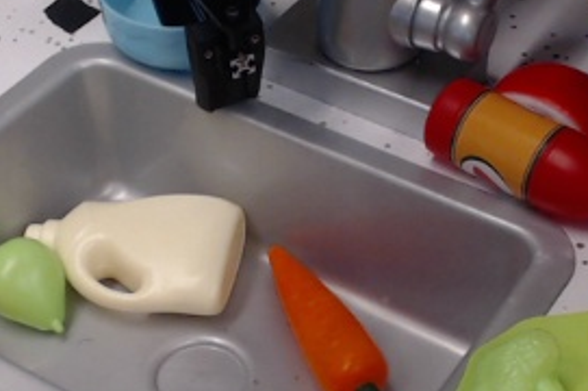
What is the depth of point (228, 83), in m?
0.551
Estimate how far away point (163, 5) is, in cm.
57.9
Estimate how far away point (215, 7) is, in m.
0.503
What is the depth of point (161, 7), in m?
0.579
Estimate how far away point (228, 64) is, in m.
0.518
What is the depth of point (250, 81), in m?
0.555
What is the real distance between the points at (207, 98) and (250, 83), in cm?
2.2
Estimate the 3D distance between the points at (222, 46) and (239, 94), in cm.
4.3
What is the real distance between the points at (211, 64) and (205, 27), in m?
0.015
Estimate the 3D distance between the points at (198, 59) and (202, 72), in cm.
0.7
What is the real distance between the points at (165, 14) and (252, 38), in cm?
7.6
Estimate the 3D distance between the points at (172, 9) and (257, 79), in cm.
6.4
